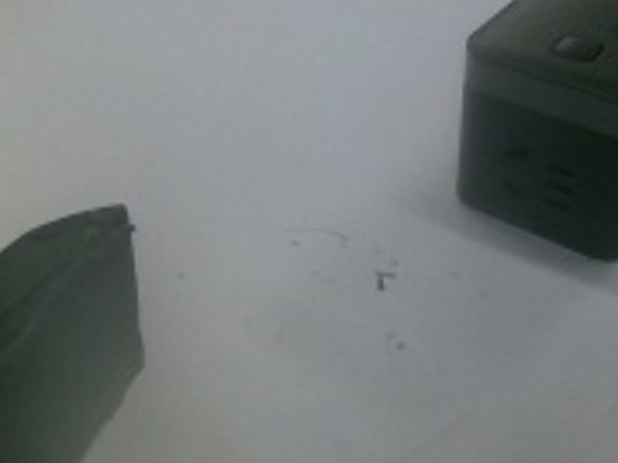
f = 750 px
Prompt: Can you tell if the block near (581,115) is more than 10 inches away from the camera? Answer yes or no.
Response: no

Prompt: Depth-wise, which is further back, pixel (188,222) or pixel (588,129)?
Response: pixel (188,222)

Prompt: Could you estimate how far pixel (481,84) is from the camera? Answer in inches. Just the number.
Response: 8.2

Prompt: Pixel (536,209) — depth? Answer in inches. Just the number.
Response: 8.7

Prompt: Report the depth value at pixel (63,202). Answer in inches. Just the number.
Response: 10.1

Prompt: Depth reading at pixel (536,12)? Answer in inches. Just the number.
Response: 8.5

Prompt: What depth would a depth sensor at the camera report for pixel (460,388)? Answer in inches. Just the number.
Response: 7.5

